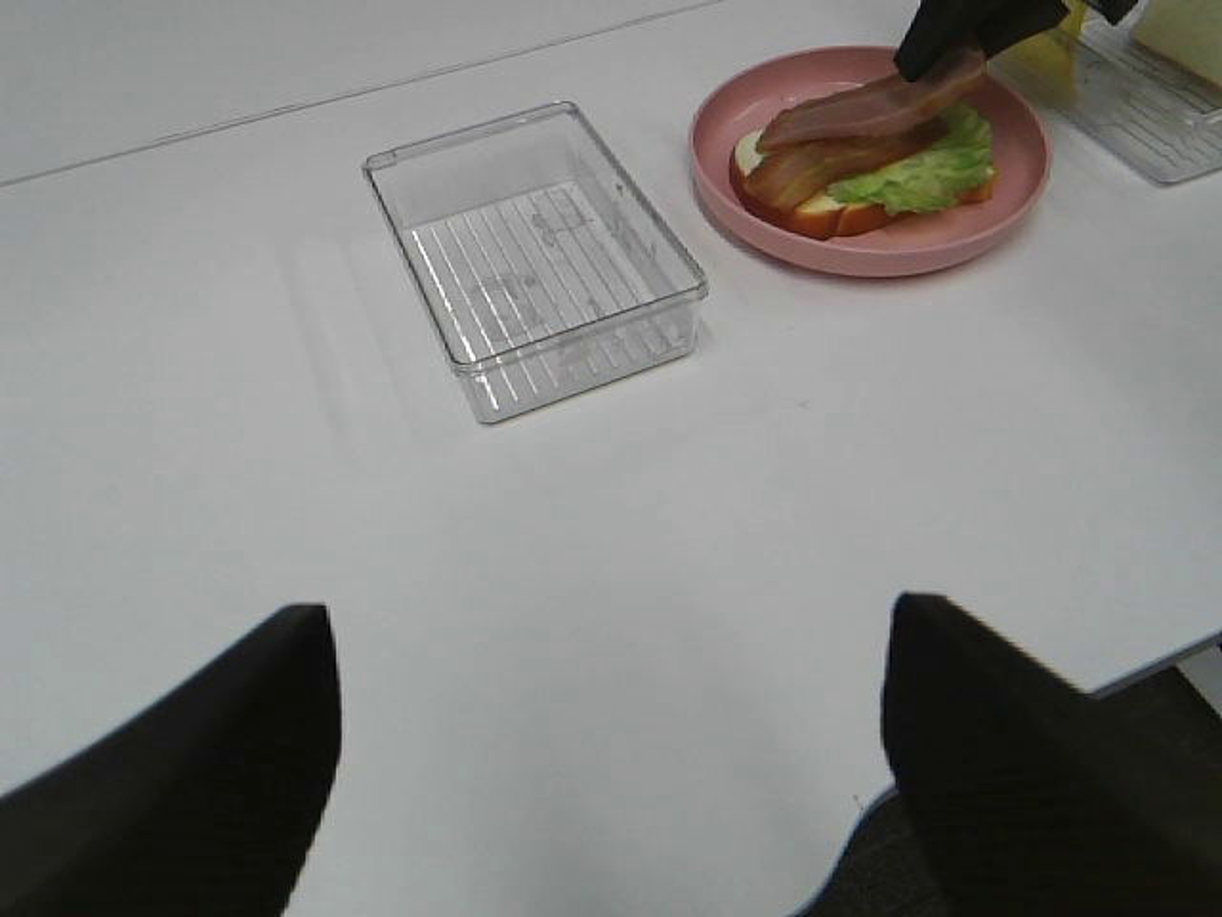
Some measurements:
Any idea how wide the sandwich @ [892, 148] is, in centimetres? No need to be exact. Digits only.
8
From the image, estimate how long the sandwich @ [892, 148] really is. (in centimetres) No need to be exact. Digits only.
15
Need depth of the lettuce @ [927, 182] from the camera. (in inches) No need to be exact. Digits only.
21
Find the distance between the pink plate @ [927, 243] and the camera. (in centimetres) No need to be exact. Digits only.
53
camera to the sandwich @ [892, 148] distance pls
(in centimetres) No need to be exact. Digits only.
55
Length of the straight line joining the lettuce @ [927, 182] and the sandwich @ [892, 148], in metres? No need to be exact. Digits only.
0.03
